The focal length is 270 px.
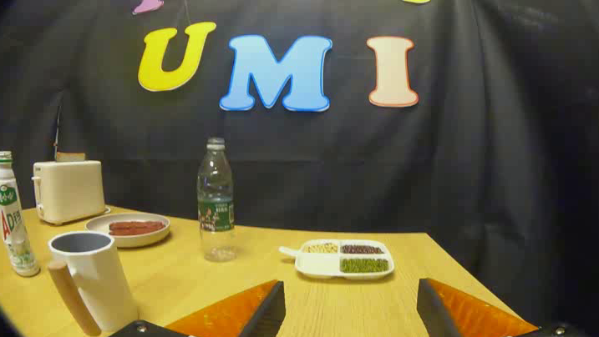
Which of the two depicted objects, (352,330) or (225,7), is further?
(225,7)

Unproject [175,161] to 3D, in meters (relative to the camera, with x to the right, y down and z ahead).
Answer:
(-0.417, -0.029, 0.851)

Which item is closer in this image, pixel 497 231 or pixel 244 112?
pixel 497 231

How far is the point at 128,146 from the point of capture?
86.2 cm

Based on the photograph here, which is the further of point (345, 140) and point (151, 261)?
point (345, 140)

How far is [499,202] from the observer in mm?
621

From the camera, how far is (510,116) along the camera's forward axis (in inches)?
23.56

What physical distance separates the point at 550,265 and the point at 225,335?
759 mm

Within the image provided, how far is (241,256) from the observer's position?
0.460 metres

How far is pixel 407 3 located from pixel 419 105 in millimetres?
499

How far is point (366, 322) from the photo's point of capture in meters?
0.240

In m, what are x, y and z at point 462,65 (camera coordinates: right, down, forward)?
(0.517, -0.406, 0.731)

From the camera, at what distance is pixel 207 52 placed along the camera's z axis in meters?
0.853

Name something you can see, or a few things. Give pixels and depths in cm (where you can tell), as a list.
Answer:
- white bottle (13, 217)
- clear plastic bottle (215, 198)
- cream toaster (68, 189)
- white cup (95, 279)
- white divided tray (346, 258): 38.5 cm
- round pale plate (129, 228): 50.1 cm

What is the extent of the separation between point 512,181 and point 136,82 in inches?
51.85

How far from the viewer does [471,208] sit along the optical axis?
706mm

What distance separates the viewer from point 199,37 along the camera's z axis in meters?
0.857

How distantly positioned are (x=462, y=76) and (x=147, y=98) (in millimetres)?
1092
